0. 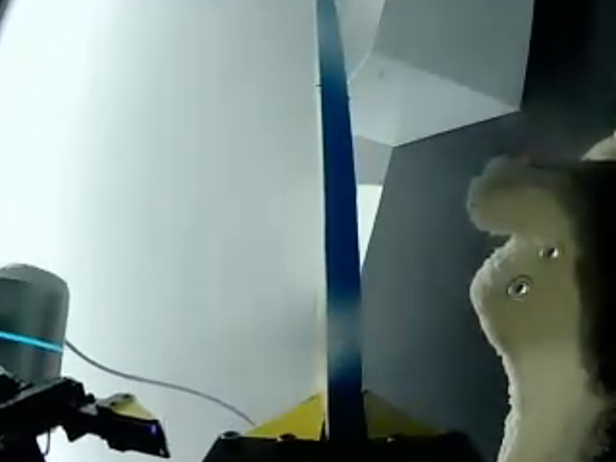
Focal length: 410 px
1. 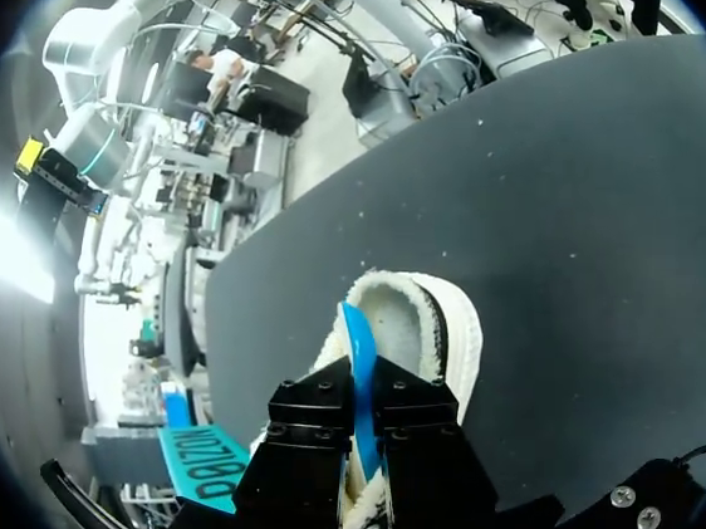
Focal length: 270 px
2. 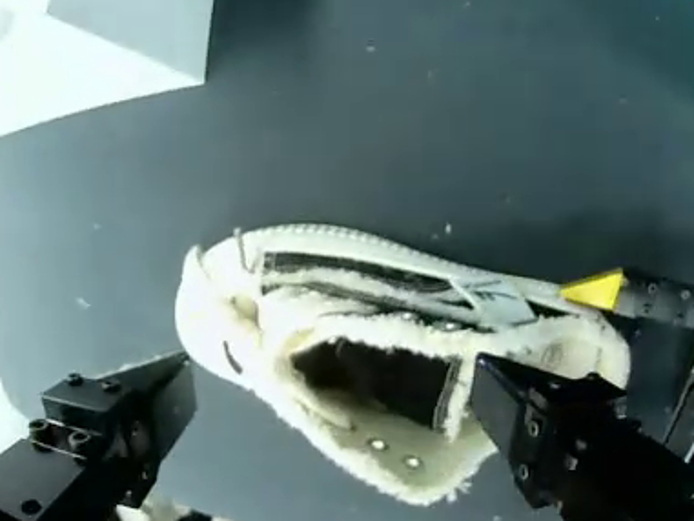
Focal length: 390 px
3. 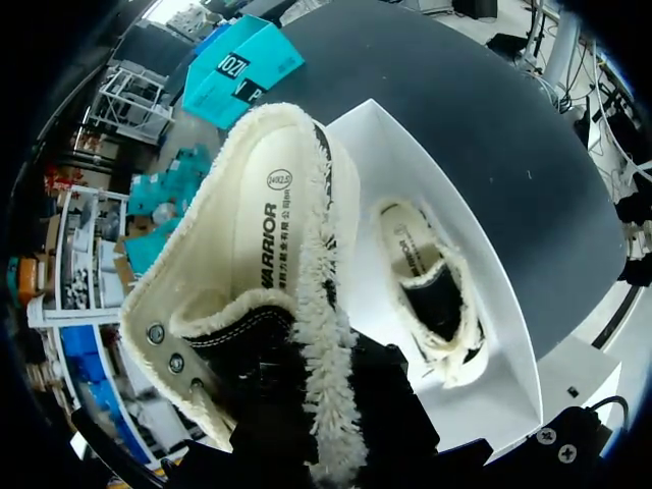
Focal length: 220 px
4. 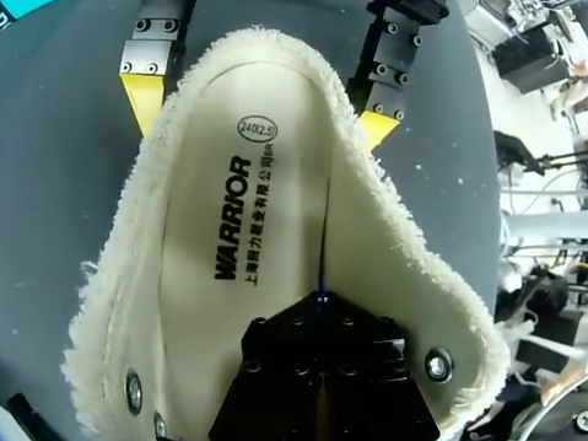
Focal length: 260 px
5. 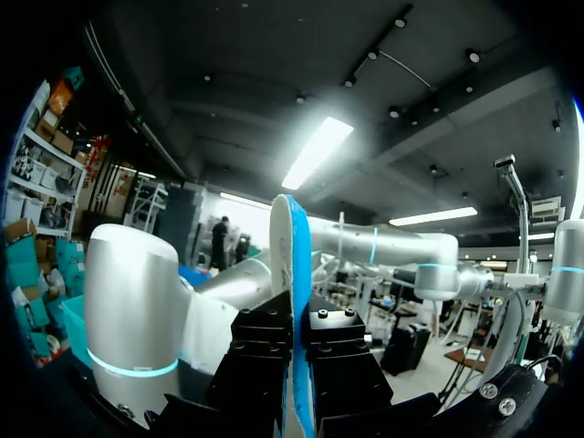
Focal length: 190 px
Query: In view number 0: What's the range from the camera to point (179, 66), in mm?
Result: Roughly 1466 mm from the viewpoint.
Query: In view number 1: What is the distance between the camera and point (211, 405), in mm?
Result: 525 mm or so.
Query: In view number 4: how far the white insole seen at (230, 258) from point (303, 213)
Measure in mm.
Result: 36 mm or so.
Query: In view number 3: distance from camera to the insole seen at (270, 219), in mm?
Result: Approximately 116 mm.
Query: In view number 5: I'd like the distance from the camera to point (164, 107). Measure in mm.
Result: 2119 mm or so.
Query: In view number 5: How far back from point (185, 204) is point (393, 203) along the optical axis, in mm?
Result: Approximately 2369 mm.
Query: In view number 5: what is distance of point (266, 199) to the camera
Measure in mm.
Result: That's 4582 mm.
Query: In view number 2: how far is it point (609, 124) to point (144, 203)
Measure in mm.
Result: I'd say 331 mm.
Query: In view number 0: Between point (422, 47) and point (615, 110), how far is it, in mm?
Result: Just about 160 mm.
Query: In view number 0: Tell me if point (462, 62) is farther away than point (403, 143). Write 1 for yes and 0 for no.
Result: 0
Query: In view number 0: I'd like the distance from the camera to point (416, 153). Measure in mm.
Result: I'd say 556 mm.
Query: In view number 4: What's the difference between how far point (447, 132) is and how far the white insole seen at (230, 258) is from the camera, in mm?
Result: Roughly 67 mm farther from the camera.
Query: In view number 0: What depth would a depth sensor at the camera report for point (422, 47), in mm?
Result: Looks like 296 mm.
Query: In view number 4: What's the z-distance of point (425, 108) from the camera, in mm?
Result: That's 163 mm.
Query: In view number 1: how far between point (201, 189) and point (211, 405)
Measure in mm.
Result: That's roughly 3516 mm.
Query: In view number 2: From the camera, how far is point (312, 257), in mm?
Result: Its depth is about 212 mm.
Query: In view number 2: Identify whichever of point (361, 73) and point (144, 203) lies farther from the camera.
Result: My answer is point (144, 203).
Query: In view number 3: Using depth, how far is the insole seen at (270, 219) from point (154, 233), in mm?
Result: It comes to 1577 mm.
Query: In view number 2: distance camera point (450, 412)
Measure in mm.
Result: About 157 mm.
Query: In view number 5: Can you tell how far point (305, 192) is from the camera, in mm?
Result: Looks like 4571 mm.
